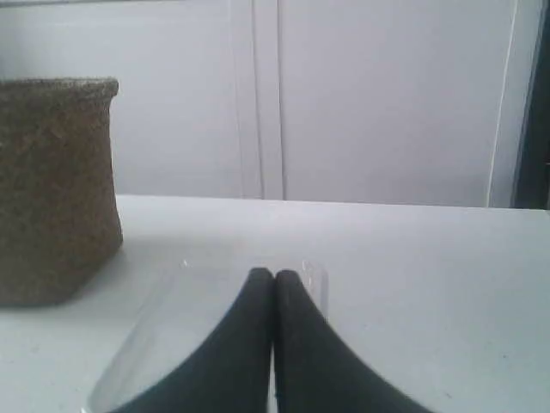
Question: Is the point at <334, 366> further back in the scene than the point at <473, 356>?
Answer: no

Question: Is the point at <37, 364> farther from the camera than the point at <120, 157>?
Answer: no

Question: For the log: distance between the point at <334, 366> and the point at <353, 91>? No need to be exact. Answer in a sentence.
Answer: The distance separating the point at <334, 366> and the point at <353, 91> is roughly 40 inches.

